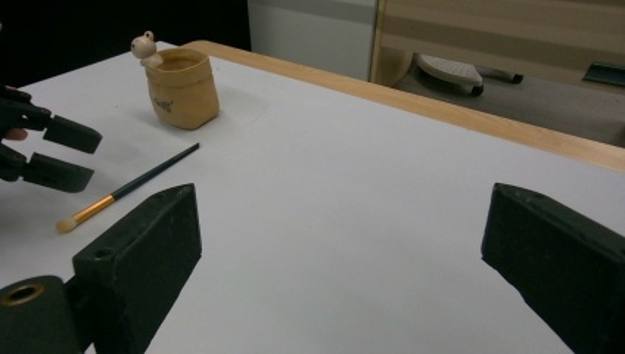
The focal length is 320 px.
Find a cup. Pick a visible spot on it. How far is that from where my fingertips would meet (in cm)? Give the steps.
Where the fingertips would meet: at (337, 195), depth ≈ 11.2 cm
Cup: at (180, 89), depth ≈ 36.0 cm
Ahead = object depth − fingertip depth = 36.0 − 11.2 = 24.8 cm
Right of the fingertips ≈ -15.7 cm
Down from the fingertips ≈ -10.5 cm
Total distance = √(ahead² + right² + down²) = √(24.8² + (-15.7)² + (-10.5)²) = 31.2 cm
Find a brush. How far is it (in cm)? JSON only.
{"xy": [133, 183], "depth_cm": 31.4}
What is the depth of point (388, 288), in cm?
23.3
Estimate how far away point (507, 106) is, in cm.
164.3
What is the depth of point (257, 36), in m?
1.79
